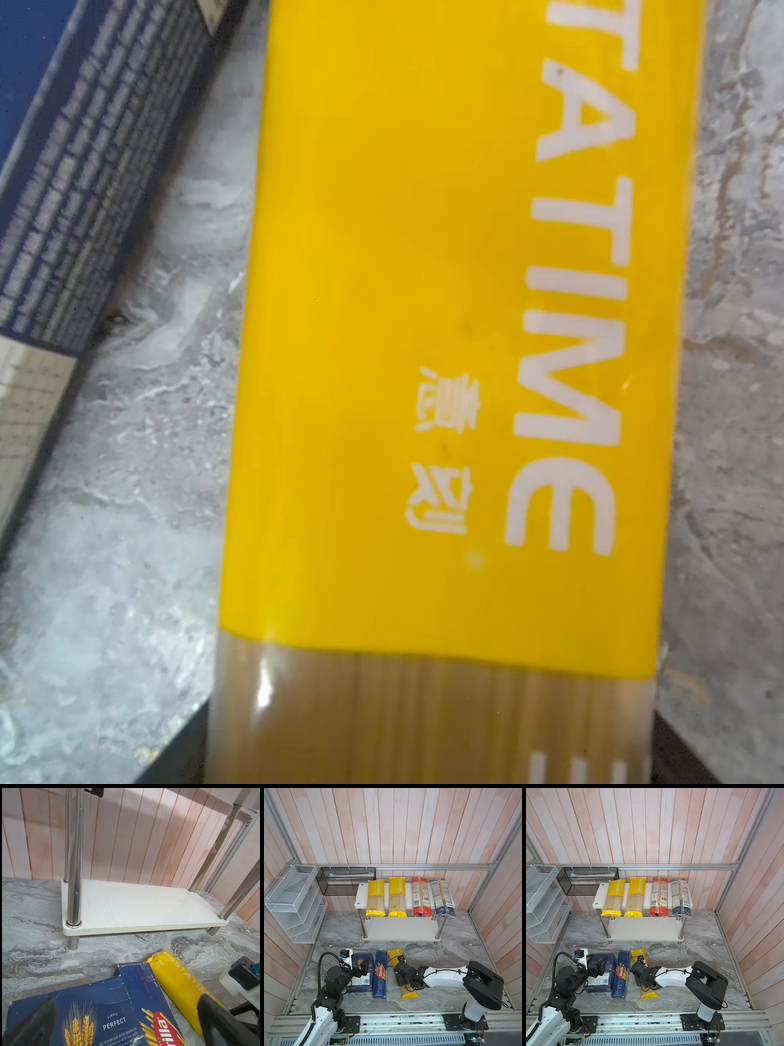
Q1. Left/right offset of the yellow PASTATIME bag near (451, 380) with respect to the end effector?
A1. Right 0.4 centimeters

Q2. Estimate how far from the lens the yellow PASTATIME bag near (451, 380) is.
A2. Roughly 6.6 centimeters

